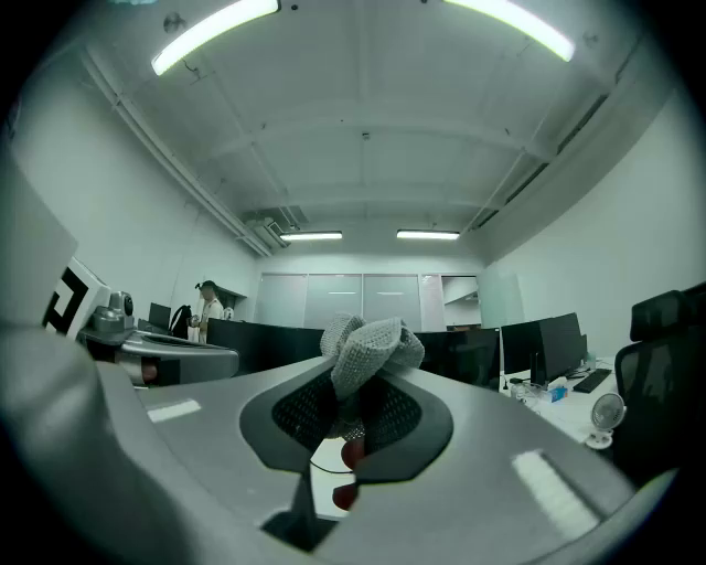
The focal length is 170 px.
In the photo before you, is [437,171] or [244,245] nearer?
[437,171]

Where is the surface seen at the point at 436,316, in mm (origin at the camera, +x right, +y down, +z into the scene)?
(1634, 814, 3036)

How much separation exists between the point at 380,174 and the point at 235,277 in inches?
135.68

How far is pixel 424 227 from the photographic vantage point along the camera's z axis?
3664mm

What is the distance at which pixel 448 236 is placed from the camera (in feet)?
8.87

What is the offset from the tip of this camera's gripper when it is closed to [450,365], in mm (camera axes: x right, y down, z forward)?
(456, 367, 543)

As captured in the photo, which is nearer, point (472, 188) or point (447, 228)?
point (472, 188)

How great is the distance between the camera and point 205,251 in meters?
2.32

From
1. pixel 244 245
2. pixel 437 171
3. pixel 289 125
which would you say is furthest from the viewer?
pixel 244 245

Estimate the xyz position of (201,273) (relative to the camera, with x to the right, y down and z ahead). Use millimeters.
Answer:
(-2556, -30, 2224)

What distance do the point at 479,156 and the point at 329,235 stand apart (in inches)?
110.53

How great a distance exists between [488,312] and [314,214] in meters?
4.22

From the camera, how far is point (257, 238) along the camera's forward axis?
3175 mm

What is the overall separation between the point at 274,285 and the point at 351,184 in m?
2.64

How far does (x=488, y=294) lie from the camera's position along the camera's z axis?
9.151ft

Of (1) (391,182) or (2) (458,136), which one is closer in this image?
(2) (458,136)

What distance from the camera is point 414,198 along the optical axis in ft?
8.89

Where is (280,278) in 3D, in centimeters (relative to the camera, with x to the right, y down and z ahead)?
(-162.5, 8.3, 354.4)

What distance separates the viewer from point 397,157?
2.17m

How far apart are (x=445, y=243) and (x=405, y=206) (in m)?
1.27

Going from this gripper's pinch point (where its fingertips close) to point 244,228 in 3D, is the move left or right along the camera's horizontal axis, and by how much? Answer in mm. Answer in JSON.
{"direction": "left", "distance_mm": 2024}

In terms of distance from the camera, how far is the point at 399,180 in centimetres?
261.0

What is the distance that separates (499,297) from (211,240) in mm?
5348

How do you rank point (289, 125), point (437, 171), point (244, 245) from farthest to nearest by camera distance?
point (244, 245) > point (437, 171) > point (289, 125)

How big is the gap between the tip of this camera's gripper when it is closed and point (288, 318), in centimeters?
350.6

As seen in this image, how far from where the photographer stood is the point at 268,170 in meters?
2.36

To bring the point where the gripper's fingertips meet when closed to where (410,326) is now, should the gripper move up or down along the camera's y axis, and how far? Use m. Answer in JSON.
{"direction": "down", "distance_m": 0.928}
